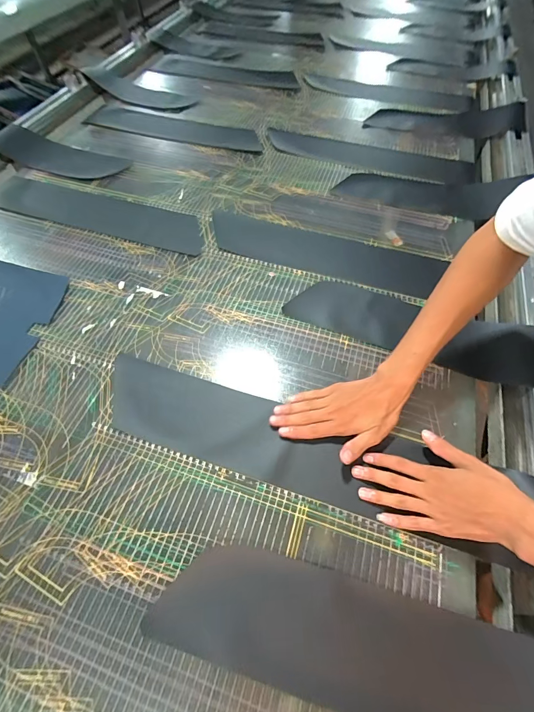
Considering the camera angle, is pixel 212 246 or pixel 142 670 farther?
pixel 212 246

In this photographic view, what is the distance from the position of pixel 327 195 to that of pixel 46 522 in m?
0.808

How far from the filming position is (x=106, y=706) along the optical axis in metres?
0.345

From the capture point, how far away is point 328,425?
0.464 meters

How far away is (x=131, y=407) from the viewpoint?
1.621 ft

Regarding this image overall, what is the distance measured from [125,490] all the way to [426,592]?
38.8 cm

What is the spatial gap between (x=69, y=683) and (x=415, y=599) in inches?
15.12

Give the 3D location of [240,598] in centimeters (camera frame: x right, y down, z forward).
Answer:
(-3.1, 27.5, 38.2)

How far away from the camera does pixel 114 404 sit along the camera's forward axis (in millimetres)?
497

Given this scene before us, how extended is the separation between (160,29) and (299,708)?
1.907 m

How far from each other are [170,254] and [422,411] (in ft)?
1.776

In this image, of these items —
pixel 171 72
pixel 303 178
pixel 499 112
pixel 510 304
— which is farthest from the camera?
pixel 171 72

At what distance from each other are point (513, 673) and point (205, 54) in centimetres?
175.1

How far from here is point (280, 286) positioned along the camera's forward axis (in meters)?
0.615

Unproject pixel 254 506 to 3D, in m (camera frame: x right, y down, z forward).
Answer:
(-0.016, 0.195, 0.433)

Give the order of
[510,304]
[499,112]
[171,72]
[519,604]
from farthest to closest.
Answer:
[171,72], [499,112], [510,304], [519,604]

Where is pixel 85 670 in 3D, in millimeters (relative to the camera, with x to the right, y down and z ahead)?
(-194, 334, 359)

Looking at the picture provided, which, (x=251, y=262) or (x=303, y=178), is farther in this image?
(x=303, y=178)

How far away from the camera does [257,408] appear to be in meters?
0.491

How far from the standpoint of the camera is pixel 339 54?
125.4 cm

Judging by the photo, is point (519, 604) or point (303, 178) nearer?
point (519, 604)

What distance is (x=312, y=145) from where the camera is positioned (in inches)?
34.79

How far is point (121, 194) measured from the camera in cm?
74.7
